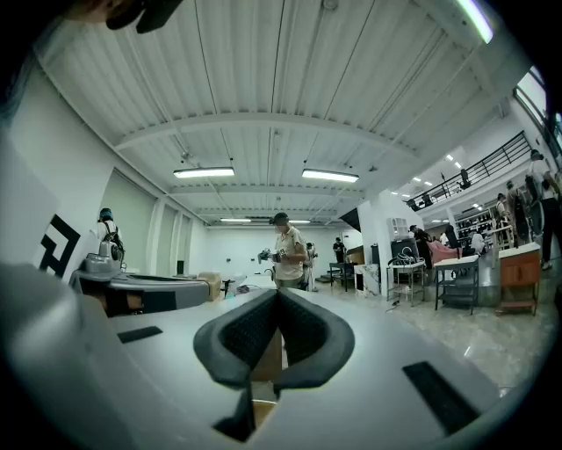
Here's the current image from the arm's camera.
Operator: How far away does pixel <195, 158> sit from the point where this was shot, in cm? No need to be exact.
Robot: approximately 177 cm
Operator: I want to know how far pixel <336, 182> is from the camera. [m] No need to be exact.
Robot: approximately 3.08 m
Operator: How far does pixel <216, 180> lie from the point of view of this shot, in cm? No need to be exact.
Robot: approximately 289 cm
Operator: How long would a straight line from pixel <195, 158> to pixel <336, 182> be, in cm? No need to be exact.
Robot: approximately 305 cm
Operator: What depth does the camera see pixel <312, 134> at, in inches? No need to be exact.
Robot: approximately 70 in
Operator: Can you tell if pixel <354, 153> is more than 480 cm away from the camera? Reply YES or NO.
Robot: NO
